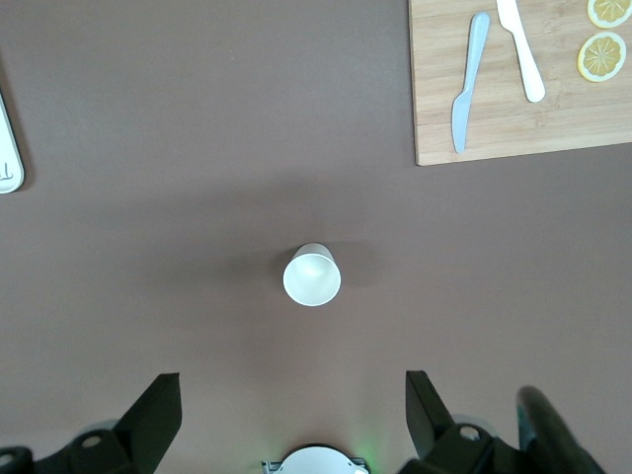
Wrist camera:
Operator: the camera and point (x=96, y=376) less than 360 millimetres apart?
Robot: no
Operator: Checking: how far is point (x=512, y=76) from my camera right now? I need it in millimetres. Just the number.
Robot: 503
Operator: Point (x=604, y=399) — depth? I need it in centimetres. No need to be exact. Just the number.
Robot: 65
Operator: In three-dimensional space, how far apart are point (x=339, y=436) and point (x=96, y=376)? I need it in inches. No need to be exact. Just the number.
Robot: 17
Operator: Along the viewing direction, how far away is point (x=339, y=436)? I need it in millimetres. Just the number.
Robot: 682
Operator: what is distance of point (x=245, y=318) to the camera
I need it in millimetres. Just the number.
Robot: 620
